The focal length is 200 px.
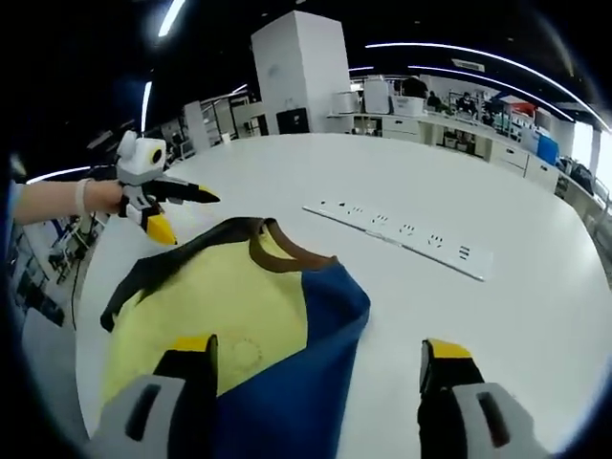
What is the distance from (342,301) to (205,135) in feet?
21.062

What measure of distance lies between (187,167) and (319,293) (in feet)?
3.719

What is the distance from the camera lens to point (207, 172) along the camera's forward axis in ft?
2.211

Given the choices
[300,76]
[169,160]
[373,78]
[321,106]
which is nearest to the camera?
[373,78]

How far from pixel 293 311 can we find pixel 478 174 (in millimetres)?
553

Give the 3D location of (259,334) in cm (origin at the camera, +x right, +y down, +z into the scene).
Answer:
(-4.9, 7.6, 15.8)

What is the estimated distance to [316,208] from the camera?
0.327m

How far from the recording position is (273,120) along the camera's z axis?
8.422 feet

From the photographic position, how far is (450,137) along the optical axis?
305.2 centimetres

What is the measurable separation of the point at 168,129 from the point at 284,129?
4.340 meters

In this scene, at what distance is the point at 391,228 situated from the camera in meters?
0.265

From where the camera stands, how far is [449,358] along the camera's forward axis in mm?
69

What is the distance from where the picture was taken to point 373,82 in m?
1.524

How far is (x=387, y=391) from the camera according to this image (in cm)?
11.9

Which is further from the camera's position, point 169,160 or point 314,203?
point 169,160

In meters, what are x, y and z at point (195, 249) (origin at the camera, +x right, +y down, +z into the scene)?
(-0.183, 0.005, 0.268)

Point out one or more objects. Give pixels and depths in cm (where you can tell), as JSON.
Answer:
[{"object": "counter", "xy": [497, 326]}, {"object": "white strip", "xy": [402, 229], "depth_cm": 25.9}]

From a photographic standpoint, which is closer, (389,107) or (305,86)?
(389,107)
